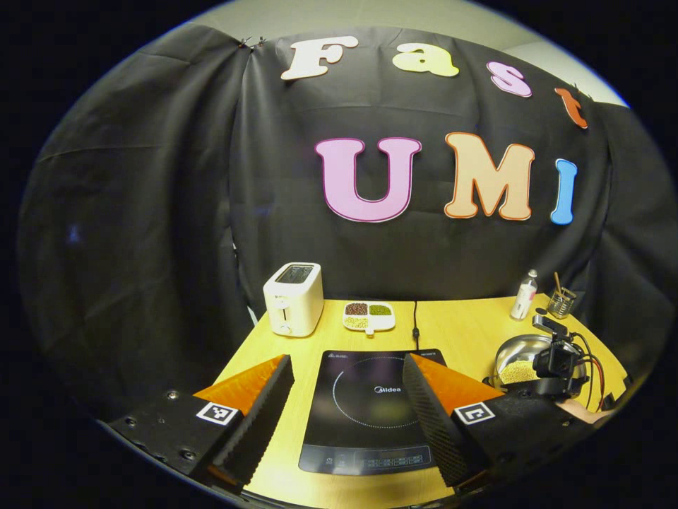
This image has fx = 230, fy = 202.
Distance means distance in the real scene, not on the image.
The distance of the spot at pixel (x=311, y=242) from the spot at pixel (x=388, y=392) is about 22 inches.
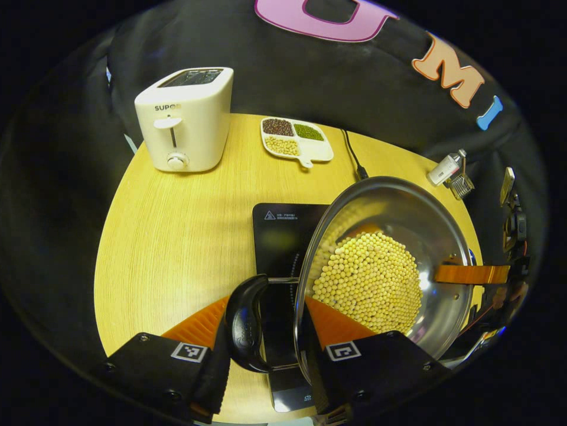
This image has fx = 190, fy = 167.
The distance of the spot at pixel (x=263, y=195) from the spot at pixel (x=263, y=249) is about 5 inches.
